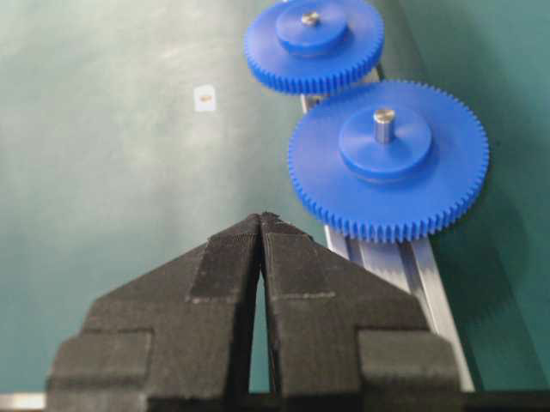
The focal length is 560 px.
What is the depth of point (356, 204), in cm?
31.9
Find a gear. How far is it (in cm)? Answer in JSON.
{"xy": [388, 158], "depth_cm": 32.2}
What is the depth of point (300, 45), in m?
0.369
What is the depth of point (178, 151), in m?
0.436
